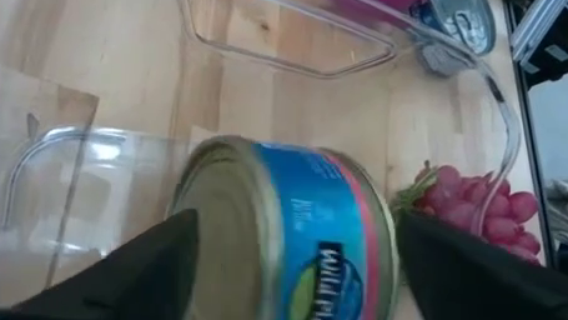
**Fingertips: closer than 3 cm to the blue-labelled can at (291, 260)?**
yes

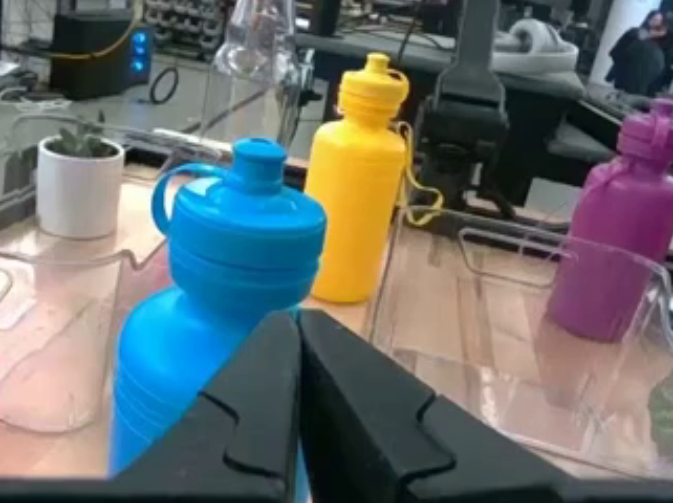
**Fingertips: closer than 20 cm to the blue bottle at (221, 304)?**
yes

